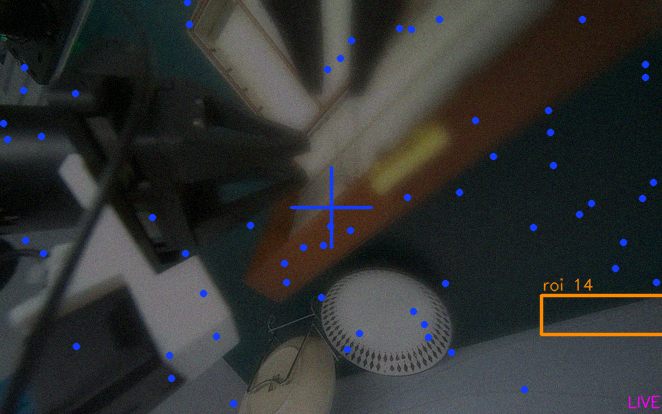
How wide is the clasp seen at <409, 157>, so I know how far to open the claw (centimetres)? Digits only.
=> 1.1
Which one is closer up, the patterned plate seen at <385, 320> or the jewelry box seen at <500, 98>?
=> jewelry box
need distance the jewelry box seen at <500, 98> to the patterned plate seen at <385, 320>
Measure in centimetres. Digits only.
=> 38.4
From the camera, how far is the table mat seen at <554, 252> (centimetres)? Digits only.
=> 30.4
